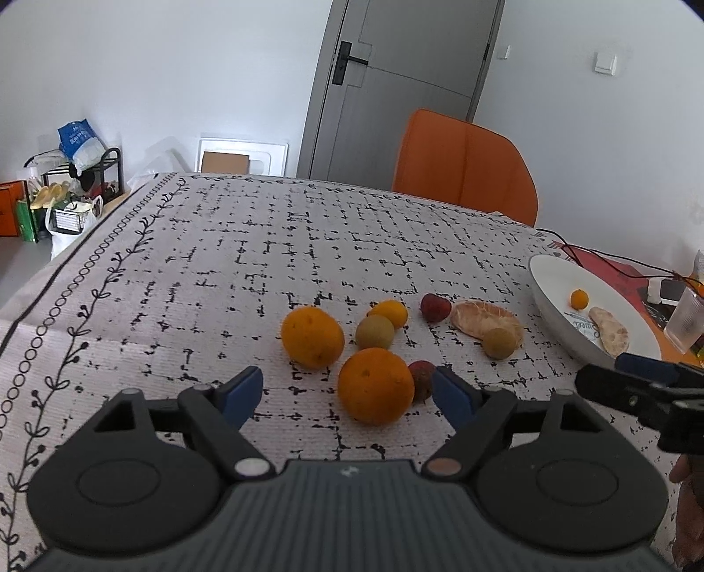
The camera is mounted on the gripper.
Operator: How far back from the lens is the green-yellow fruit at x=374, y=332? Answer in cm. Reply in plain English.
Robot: Along the camera's viewing axis, the green-yellow fruit at x=374, y=332 is 21.5 cm out.
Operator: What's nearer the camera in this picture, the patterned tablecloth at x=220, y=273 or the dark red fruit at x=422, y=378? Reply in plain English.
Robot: Measured from the camera, the closer of the patterned tablecloth at x=220, y=273 and the dark red fruit at x=422, y=378 is the dark red fruit.
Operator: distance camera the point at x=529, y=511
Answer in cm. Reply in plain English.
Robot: The point at x=529, y=511 is at a depth of 4.2 cm.
